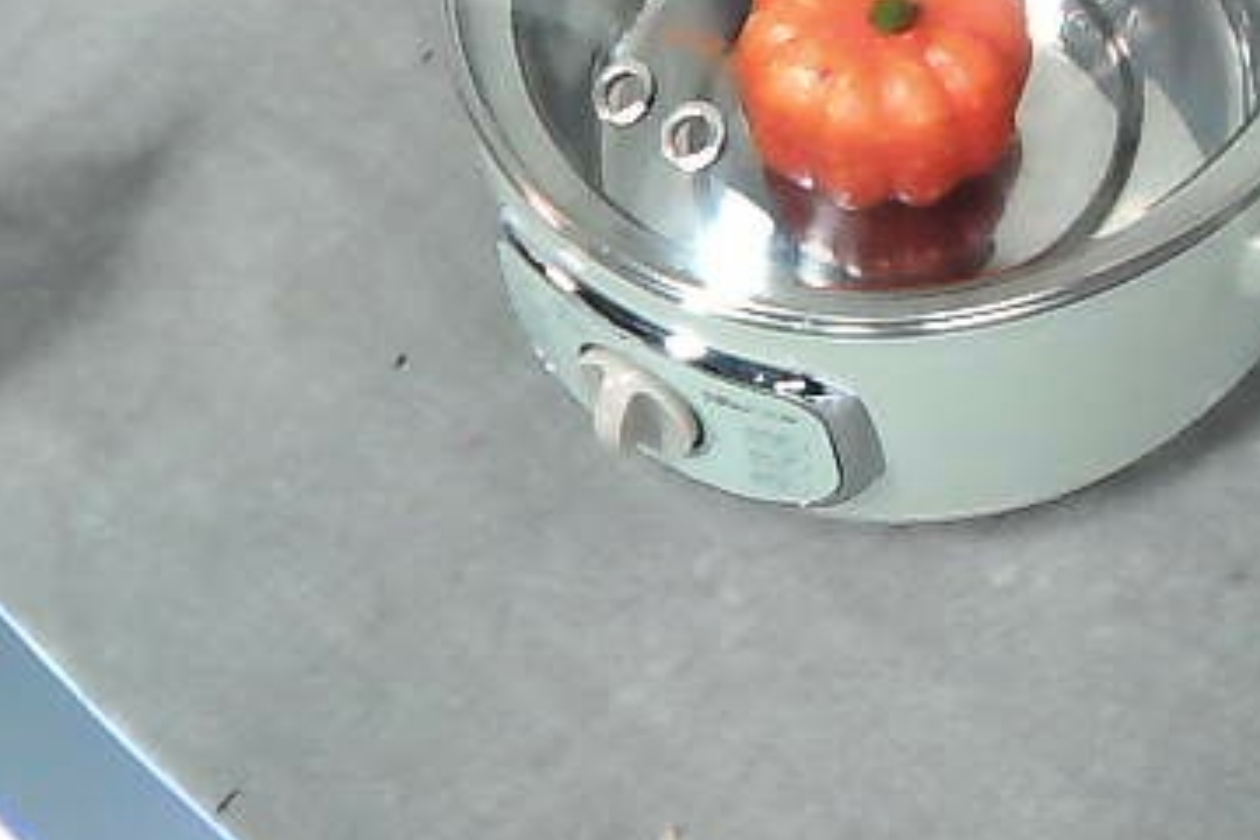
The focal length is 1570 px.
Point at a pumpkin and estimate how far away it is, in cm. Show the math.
Location: (883, 57)
Opposite edges: (729, 63), (1026, 71)
Size in the image = √((1026 - 729)² + (71 - 63)²) = 297 px
Actual size ≈ 8.1 cm
Distance from the camera = focal length · actual size / size in the image = 1570 · 8.1 / 297 = 42.8 cm
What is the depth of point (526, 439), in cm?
52.1
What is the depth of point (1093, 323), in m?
0.365
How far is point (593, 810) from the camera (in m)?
0.476
